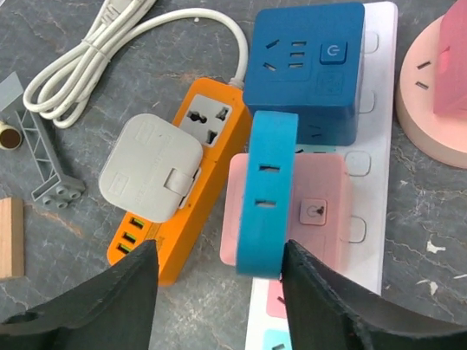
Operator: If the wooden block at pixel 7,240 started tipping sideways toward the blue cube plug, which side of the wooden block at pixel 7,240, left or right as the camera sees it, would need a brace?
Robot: right
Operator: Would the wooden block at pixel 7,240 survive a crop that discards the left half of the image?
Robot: no
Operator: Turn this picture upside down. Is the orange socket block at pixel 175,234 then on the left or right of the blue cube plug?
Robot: right
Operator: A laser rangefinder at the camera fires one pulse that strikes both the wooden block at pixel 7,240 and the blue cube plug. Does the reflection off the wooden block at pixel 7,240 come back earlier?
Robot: no
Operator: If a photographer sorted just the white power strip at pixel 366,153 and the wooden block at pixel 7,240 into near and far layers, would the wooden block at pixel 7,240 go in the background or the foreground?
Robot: the background
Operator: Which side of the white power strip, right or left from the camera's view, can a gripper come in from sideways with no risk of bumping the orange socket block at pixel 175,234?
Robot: right
